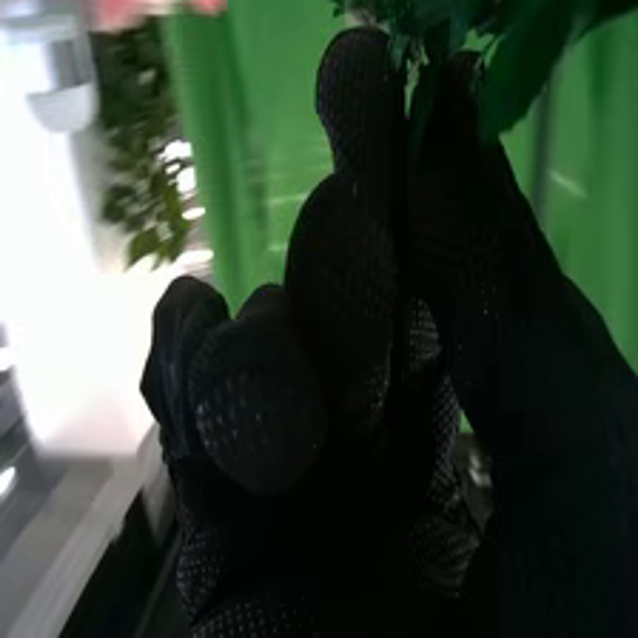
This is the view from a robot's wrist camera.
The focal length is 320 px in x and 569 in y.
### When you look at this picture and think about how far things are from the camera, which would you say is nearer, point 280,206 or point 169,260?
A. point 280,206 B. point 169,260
A

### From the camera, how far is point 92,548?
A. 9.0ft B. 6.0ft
A

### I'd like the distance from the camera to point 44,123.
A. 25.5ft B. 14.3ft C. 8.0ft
C

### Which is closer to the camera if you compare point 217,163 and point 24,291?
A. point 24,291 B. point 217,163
B

